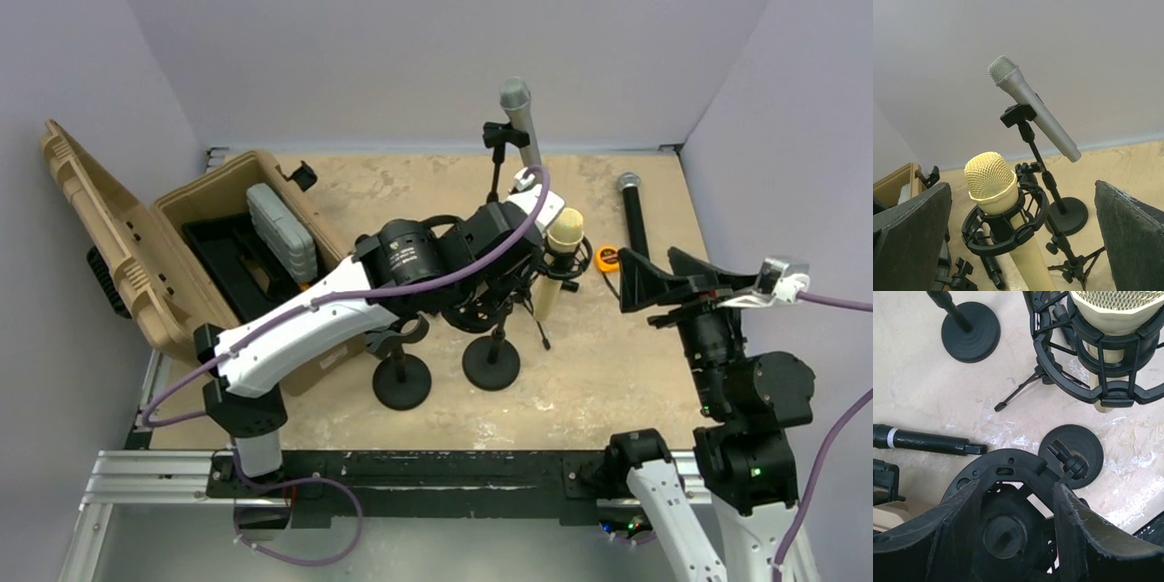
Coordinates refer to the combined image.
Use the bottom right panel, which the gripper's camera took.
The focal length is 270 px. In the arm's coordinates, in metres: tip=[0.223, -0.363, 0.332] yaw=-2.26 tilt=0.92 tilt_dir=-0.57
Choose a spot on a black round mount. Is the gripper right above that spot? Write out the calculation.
Black round mount: pixel (1004, 534)
Spot straight below the gripper: (1026, 483)
Offset right in the picture ~ -0.019 m
Offset up in the picture ~ -0.038 m
Picture right, in the arm's axes = (cos(yaw), sin(yaw)) = (cos(-2.26), sin(-2.26)) = (-0.636, -0.772)
Picture up, in the arm's axes = (-sin(yaw), cos(yaw)) = (0.772, -0.636)
Move = offset right * picture right + offset up * picture up = -0.019 * (-0.636, -0.772) + (-0.038) * (0.772, -0.636) = (-0.017, 0.039) m
Goal = tip + move = (0.223, -0.363) + (-0.017, 0.039) = (0.206, -0.324) m
Length of the move = sqrt((-0.017)**2 + 0.039**2) = 0.043 m
Lined up (within 0.02 m)? 0.043 >= 0.02, so no
